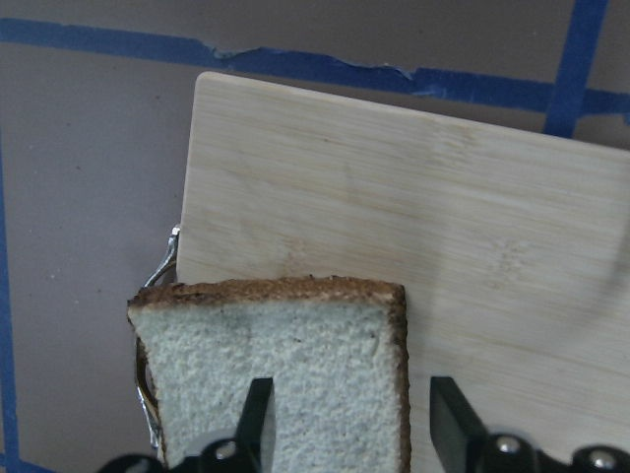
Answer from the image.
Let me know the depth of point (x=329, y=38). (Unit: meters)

0.166 m.

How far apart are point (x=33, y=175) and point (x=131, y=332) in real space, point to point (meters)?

0.085 m.

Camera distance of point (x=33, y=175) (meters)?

0.211 m.

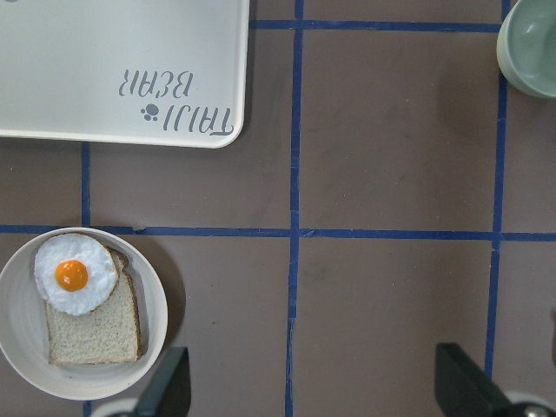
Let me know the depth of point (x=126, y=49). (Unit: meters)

0.458 m.

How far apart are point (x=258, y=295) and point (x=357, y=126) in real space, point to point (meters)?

0.229 m.

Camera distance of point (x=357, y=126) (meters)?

0.465 m.

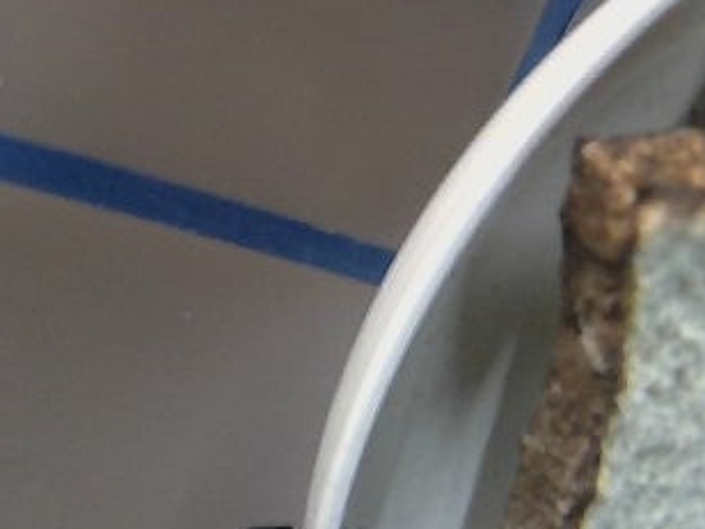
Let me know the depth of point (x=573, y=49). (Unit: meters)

0.156 m.

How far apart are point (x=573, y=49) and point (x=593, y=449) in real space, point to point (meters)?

0.057 m.

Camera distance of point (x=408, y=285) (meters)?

0.158 m.

